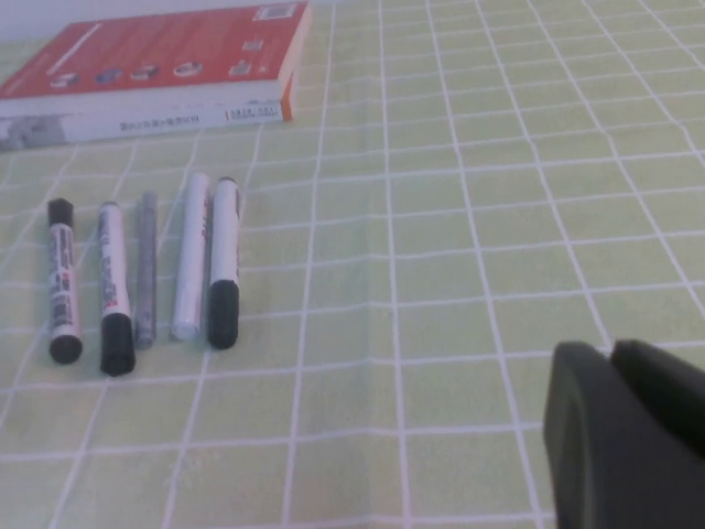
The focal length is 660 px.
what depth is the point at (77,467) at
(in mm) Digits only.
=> 290
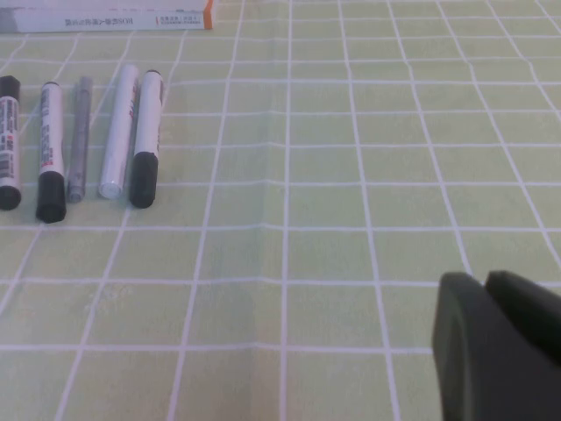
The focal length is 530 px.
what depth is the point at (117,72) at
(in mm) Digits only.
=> 436
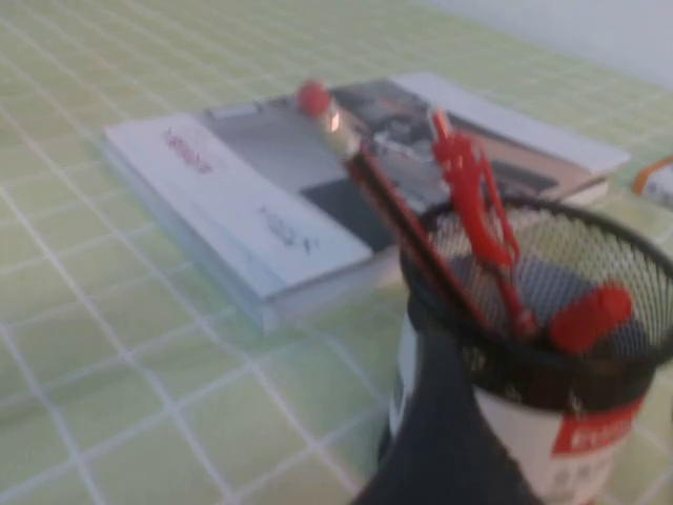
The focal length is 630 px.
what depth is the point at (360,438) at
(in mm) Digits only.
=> 265
